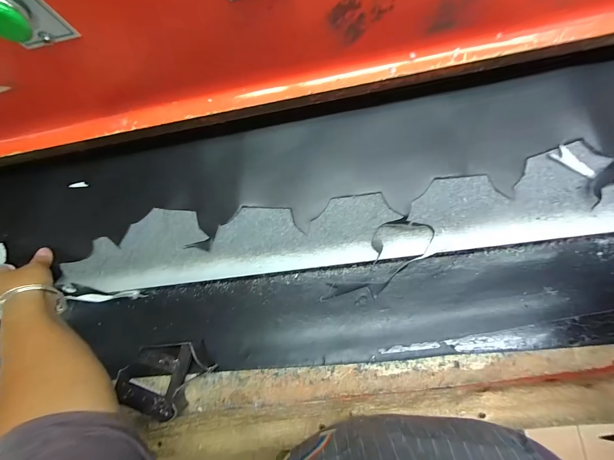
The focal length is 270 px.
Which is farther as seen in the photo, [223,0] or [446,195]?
[446,195]

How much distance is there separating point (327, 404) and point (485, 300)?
0.273 m

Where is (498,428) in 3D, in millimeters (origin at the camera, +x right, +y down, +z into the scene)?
(169, 175, 237)

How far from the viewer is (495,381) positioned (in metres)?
0.367

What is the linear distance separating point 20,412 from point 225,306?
0.237 m

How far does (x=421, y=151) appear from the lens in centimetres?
40.5

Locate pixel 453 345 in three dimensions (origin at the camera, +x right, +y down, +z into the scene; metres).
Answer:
(0.205, 0.161, 0.377)

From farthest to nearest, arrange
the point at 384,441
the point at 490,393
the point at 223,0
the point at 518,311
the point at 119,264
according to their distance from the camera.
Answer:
the point at 119,264, the point at 518,311, the point at 490,393, the point at 223,0, the point at 384,441

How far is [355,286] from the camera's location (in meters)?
0.424

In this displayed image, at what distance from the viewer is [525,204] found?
0.382m

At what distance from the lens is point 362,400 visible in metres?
0.374

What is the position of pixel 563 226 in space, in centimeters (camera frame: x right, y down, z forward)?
(35.3, -0.5, 37.0)

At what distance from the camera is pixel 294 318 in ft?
1.370

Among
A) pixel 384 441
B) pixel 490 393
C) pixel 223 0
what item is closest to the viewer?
pixel 384 441

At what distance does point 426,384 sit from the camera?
0.377m

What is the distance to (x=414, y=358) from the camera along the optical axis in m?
0.379

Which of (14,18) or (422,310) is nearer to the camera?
(14,18)

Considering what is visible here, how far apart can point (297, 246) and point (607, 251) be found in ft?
1.477

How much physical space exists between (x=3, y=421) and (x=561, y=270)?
2.209 ft

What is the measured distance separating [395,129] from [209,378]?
0.474 meters

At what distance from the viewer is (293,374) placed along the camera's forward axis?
0.402m

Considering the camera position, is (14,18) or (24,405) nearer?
(14,18)

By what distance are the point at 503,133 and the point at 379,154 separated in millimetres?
180
